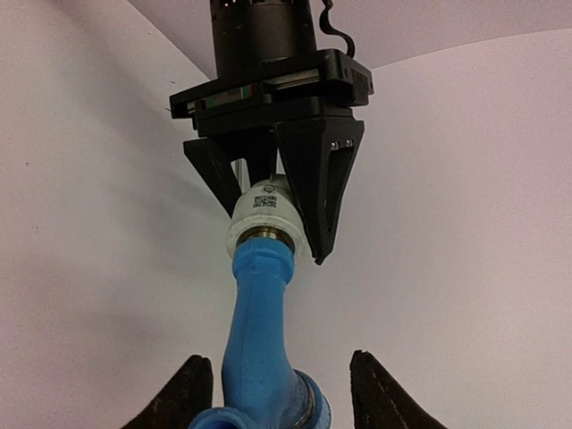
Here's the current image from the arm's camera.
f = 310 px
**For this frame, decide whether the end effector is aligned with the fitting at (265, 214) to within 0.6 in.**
No.

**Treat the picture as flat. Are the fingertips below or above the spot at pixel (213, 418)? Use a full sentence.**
The fingertips appear above the spot at pixel (213, 418) in the picture.

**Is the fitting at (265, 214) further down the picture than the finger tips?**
No.

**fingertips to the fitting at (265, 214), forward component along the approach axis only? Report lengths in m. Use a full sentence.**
Depth-wise, along the approach, the fitting at (265, 214) lies in front of the fingers by 0.06 m.

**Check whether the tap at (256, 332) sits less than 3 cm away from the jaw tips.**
Yes.

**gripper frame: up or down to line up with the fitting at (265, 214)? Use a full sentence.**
To aim directly at the fitting at (265, 214), the end effector must shift, in its own frame, up.

